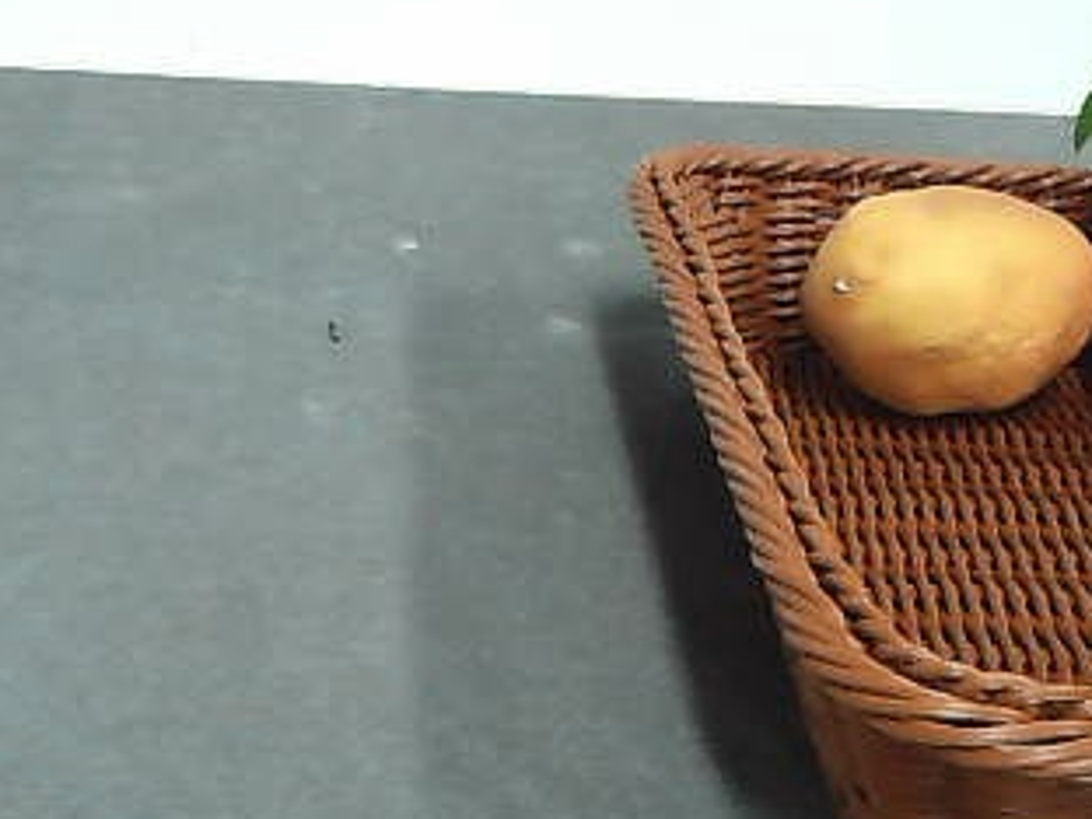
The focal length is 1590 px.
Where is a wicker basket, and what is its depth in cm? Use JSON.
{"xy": [1079, 705], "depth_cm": 24.9}
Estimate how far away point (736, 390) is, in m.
0.342
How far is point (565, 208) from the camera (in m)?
0.612
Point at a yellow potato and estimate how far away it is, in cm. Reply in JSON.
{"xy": [950, 302], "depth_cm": 41.3}
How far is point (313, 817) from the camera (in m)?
0.311
